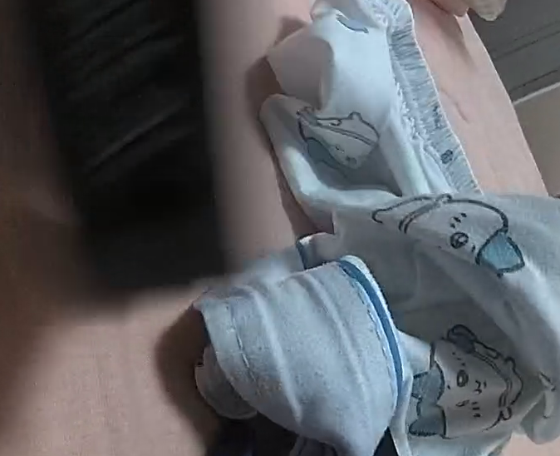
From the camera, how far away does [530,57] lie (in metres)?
2.469

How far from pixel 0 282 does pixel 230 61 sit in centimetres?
13.8

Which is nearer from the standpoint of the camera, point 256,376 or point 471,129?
point 256,376

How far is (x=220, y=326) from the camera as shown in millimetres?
113

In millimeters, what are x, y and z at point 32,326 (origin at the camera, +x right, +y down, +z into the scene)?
(-53, 19, 100)

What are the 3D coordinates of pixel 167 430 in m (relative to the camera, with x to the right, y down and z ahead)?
(-0.028, 0.048, 0.115)

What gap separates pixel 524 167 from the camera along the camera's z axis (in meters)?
0.887

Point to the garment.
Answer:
[310, 344]

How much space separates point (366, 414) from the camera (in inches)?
4.03

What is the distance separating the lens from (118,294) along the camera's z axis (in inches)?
4.75

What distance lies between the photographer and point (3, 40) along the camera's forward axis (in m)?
0.120

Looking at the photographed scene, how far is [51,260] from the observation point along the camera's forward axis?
110 millimetres

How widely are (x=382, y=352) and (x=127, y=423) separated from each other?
6.0 cm

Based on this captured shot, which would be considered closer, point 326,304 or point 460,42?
point 326,304

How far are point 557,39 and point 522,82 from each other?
1.095ft

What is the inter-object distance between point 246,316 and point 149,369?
1.13 inches

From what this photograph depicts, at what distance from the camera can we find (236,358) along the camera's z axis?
110mm
